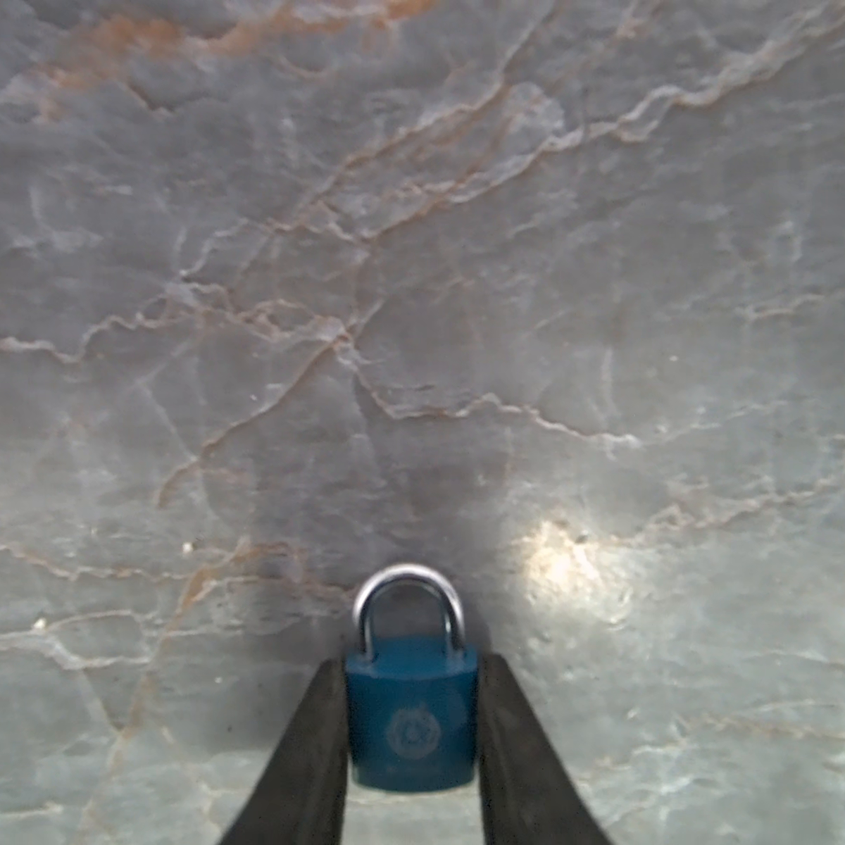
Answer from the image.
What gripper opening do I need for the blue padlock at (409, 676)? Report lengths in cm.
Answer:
2.4 cm
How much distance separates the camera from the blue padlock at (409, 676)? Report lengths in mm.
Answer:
87 mm
